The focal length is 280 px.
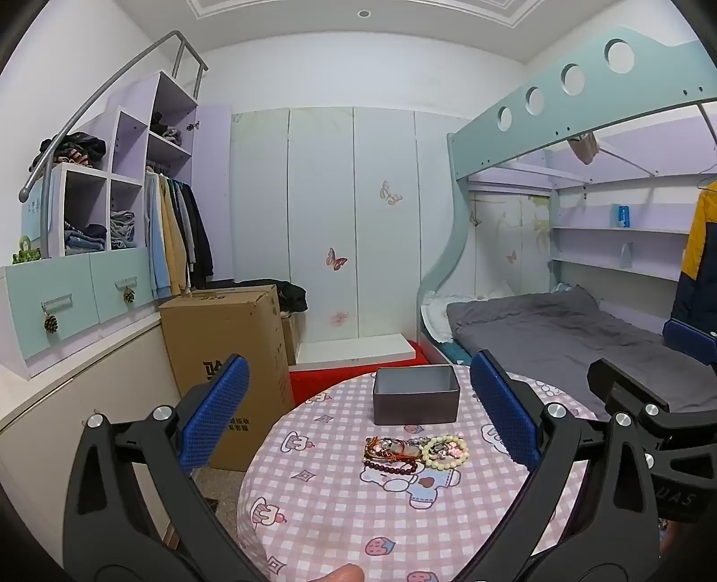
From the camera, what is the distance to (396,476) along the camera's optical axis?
0.297 m

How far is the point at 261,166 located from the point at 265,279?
2.209 ft

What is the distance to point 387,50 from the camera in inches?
58.17

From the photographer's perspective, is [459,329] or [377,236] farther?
[377,236]

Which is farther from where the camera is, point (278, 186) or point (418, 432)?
point (278, 186)

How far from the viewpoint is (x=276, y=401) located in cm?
94.9

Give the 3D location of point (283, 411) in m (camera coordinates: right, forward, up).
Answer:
(-0.308, 0.994, -0.546)

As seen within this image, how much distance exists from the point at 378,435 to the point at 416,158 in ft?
5.200

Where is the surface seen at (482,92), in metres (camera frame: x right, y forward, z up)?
(0.924, 1.599, 1.386)

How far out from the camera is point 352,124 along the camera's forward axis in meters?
1.518

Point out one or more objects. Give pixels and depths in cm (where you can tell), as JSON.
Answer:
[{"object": "pink checked cloth", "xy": [336, 506], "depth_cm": 24.6}, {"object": "grey mattress", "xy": [560, 331], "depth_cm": 109.0}, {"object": "pale green bead ring", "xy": [446, 452]}, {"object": "tall cardboard carton", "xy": [226, 350]}, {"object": "open grey metal box", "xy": [417, 394], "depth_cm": 40.0}, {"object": "dark red bead string", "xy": [390, 468]}]

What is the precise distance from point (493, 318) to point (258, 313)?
1182 mm

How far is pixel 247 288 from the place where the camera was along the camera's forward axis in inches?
44.52

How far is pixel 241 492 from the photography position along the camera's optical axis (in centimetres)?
25.9

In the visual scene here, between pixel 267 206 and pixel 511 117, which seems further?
pixel 267 206

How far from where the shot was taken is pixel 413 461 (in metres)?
0.317

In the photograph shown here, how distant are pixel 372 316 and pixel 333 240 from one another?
20.40 inches

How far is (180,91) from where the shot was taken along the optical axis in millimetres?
1030
